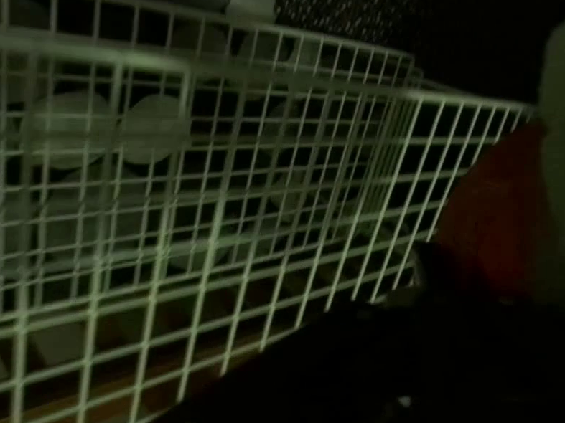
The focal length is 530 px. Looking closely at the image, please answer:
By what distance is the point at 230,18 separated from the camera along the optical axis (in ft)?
1.810

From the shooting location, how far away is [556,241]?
4.23 inches

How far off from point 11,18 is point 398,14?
1.304 feet

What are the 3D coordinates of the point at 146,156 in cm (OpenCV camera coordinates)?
(-15.0, -6.2, 61.3)

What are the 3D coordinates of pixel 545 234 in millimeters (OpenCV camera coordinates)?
(58, 5, 111)

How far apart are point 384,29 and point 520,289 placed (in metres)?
0.559

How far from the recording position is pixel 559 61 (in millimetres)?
102

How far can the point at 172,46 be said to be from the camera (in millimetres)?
553

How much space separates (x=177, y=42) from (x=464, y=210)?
18.72 inches

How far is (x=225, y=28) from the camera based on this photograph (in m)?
0.576

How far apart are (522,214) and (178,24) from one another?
0.491 meters

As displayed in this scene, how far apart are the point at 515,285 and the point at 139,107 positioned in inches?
20.12

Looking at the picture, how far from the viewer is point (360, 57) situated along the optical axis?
2.054 ft

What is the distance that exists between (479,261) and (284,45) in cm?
52.3

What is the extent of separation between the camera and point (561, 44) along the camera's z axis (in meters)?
0.103

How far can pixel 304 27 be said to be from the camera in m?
0.606

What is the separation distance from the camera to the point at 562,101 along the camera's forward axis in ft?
0.330

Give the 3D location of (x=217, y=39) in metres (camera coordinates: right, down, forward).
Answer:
(-0.067, -0.184, 0.577)
